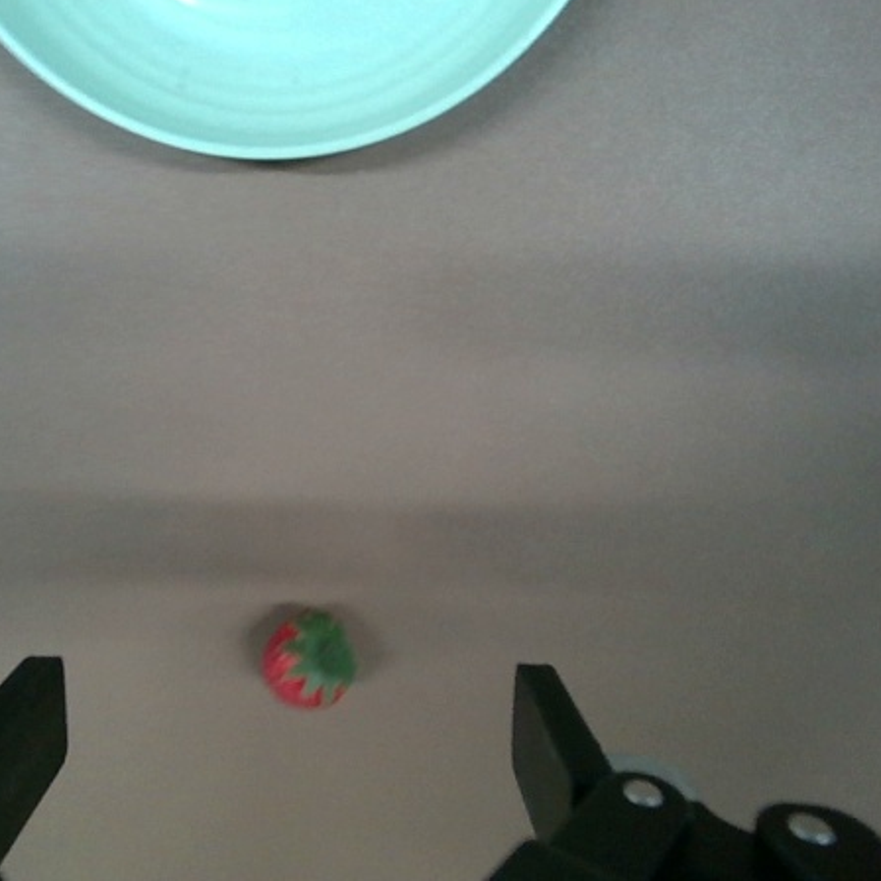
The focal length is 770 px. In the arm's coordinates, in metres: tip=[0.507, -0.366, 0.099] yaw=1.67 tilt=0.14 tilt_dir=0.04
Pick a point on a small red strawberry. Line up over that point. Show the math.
Small red strawberry: pixel (307, 659)
Where the gripper would land: (311, 527)
Offset right in the picture: about -0.001 m
Offset up in the picture: about -0.039 m
Picture right, in the arm's axes = (cos(yaw), sin(yaw)) = (cos(1.67), sin(1.67)) = (-0.099, 0.995)
Picture up, in the arm's axes = (-sin(yaw), cos(yaw)) = (-0.995, -0.099)
Move = offset right * picture right + offset up * picture up = -0.001 * (-0.099, 0.995) + (-0.039) * (-0.995, -0.099) = (0.039, 0.003) m
Target = tip + move = (0.507, -0.366) + (0.039, 0.003) = (0.546, -0.363) m
Distance to move = sqrt(0.039^2 + 0.003^2) = 0.039 m
Already lined up (within 0.02 m)? 0.039 >= 0.02, so no
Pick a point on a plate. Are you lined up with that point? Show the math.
Plate: pixel (229, 46)
Where the gripper would land: (311, 527)
Offset right in the picture: about -0.018 m
Offset up in the picture: about 0.153 m
Picture right, in the arm's axes = (cos(yaw), sin(yaw)) = (cos(1.67), sin(1.67)) = (-0.099, 0.995)
Picture up, in the arm's axes = (-sin(yaw), cos(yaw)) = (-0.995, -0.099)
Move = offset right * picture right + offset up * picture up = -0.018 * (-0.099, 0.995) + 0.153 * (-0.995, -0.099) = (-0.150, -0.033) m
Target = tip + move = (0.507, -0.366) + (-0.150, -0.033) = (0.357, -0.399) m
Distance to move = sqrt((-0.150)^2 + (-0.033)^2) = 0.154 m
Lined up (within 0.02 m)? 0.154 >= 0.02, so no
